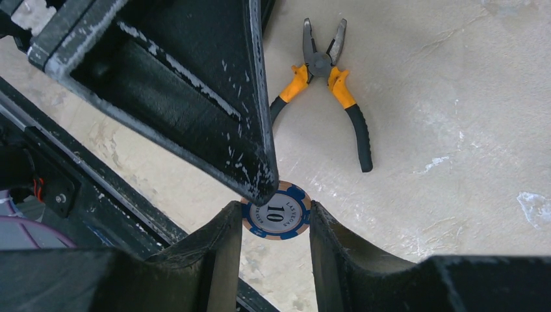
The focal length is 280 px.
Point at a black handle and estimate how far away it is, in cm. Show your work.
Pixel: (355, 113)
Edges: (352, 105), (370, 170)
Span in the image = sqrt((370 - 352)^2 + (170 - 105)^2) = 67 px
Actual span ≈ 5.8 cm
Distance = focal length * actual span / span in the image = 280 * 5.8 / 67 = 24.2 cm
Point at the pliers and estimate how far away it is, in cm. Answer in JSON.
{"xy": [318, 66], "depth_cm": 24.6}
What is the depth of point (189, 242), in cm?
8.7
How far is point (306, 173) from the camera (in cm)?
28.1
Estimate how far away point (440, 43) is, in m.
0.221
